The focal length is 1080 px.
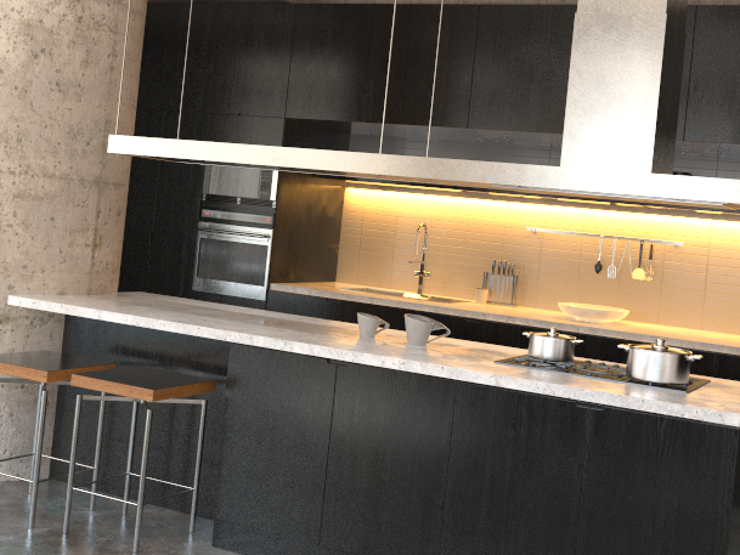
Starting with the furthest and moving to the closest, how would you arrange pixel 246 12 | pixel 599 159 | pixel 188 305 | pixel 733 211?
pixel 246 12
pixel 733 211
pixel 188 305
pixel 599 159

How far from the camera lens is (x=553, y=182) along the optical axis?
4326 mm

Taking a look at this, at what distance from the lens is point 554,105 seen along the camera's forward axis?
273 inches

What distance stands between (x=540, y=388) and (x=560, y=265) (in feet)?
13.0

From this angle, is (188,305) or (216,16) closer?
(188,305)

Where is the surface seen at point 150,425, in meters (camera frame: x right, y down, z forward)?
(-0.93, 0.62, 4.64)

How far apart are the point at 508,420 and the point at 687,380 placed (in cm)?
76

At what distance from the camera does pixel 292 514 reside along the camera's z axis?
464 centimetres

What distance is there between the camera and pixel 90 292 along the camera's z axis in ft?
19.0

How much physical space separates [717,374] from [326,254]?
3.37m

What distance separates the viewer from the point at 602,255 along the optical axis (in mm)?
7832

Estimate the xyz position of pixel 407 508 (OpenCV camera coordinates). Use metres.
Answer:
(0.15, 0.92, 4.39)

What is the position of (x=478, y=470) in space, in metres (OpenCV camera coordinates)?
(0.42, 0.75, 4.25)

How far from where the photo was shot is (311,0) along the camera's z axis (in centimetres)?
886

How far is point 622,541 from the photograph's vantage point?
157 inches

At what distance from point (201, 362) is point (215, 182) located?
3.13 meters

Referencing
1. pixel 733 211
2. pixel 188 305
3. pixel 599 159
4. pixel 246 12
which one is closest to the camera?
pixel 599 159

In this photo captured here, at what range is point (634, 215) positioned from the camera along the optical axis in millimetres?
7714

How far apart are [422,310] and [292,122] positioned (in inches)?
69.4

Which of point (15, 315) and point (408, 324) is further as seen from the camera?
point (15, 315)

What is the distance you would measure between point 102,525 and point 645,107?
303 cm

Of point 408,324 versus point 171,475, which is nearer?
point 408,324

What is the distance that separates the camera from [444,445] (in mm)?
4318
